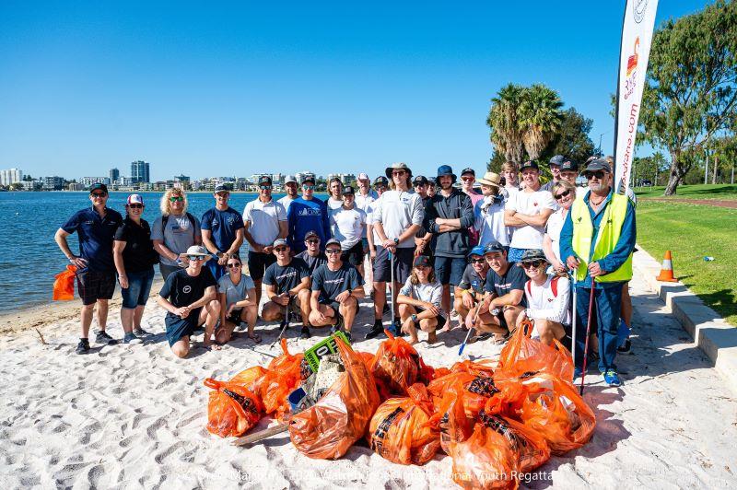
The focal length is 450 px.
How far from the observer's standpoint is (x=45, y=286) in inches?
506

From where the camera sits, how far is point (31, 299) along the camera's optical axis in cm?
1137

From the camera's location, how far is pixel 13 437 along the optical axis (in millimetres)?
3824

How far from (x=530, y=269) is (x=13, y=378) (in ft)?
19.9

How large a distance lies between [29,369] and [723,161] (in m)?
40.0

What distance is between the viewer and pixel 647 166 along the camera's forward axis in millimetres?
69438

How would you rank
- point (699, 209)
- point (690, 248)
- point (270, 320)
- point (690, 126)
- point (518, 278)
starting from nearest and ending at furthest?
point (518, 278) < point (270, 320) < point (690, 248) < point (699, 209) < point (690, 126)

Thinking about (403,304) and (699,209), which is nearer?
(403,304)

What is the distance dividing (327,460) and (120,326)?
5.52m

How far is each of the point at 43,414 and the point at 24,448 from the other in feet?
2.08

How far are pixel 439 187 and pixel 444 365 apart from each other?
2.80 metres

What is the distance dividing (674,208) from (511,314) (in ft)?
69.2

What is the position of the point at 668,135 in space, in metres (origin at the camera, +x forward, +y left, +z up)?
(32.75, -22.00, 8.01)

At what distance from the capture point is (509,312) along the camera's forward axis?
547cm

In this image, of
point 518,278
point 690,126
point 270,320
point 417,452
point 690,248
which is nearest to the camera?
point 417,452

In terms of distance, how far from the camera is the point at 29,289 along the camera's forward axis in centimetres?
1248

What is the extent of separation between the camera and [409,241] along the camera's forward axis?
6.34 metres

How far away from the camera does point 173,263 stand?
6.38 meters

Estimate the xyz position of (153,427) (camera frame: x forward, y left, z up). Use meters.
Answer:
(3.91, 1.88, -1.60)

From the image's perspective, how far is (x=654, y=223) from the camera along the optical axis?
17.0 metres

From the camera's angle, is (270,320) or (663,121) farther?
(663,121)

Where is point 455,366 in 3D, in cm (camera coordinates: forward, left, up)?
(407, -79, -110)

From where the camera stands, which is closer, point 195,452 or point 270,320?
point 195,452
